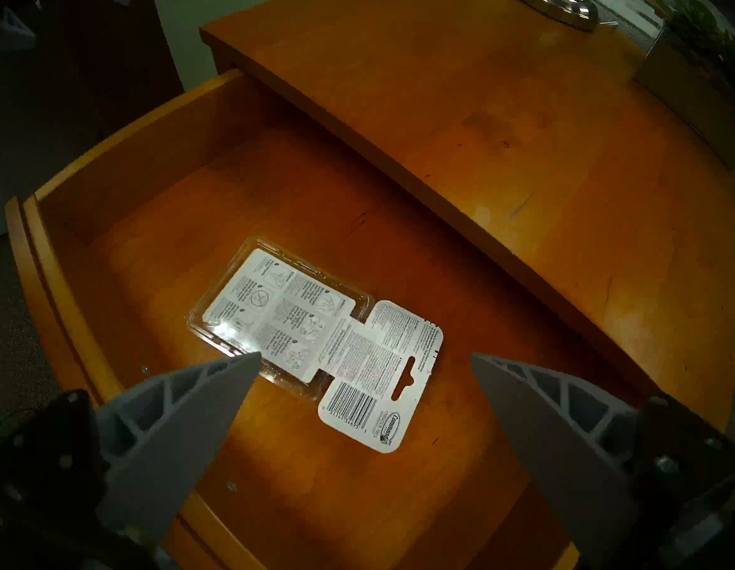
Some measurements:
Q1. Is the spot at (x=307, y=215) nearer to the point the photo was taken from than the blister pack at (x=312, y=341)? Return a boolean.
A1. False

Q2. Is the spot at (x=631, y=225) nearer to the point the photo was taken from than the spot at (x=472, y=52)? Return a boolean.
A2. True

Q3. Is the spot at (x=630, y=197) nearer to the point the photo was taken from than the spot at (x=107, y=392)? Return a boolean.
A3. False

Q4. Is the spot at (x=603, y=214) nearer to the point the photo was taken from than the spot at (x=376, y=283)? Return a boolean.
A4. True

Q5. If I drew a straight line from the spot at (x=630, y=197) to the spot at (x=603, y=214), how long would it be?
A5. 4.4 centimetres

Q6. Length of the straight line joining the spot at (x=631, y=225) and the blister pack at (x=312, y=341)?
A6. 24.6 centimetres

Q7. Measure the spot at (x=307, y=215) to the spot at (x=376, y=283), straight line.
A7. 9.4 centimetres

